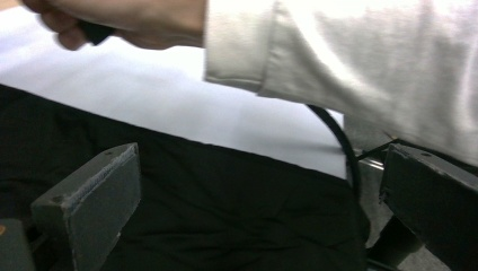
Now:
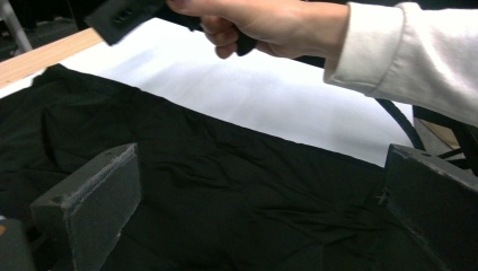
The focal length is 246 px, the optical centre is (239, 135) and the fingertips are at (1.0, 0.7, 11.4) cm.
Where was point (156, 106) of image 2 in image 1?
[15, 102]
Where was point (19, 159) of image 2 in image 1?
out of view
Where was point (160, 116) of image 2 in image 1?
[18, 116]
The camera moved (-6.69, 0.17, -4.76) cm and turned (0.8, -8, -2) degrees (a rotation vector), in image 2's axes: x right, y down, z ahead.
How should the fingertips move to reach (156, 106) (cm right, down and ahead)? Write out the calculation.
Same point in image 1: (15, 102)
Lens distortion: small
With the camera's turn undone = (15, 102) rotated by (-0.8, 8, 2) degrees = (72, 102)
Disparity in x = 72 - 156 = -84 px
Pixels from centre = 72 - 239 = -167 px
Depth = (focal length · move right - pixels from centre · move ahead) / disparity = (246 · (-6.69) - (-167) · (-4.76)) / (-84) = (-1645.74 - 794.92) / (-84) = -2440.66 / (-84) = 29.1 cm
Right of the camera = (x - centre x) · depth / focal length = (156 - 239) · 29.1 / 246 = -9.8 cm
Down from the camera = (y - centre y) · depth / focal length = (106 - 135) · 29.1 / 246 = -3.4 cm
From the fingertips = (right, down, depth) - fingertips = (-9.8, -3.4, 29.1) - (1.0, 0.7, 11.4) = (-10.8, -4.1, 17.7) cm
Between the fingers? no
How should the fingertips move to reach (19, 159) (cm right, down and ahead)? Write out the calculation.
Same point in image 1: out of view, so can't triangulate
Estimated depth ≈ 20.4 cm
Right of the camera ≈ -18.4 cm
Down from the camera ≈ 2.0 cm
From the fingertips = (right, down, depth) - fingertips = (-18.4, 2.0, 20.4) - (1.0, 0.7, 11.4) = (-19.4, 1.3, 9.0) cm
Between the fingers? no
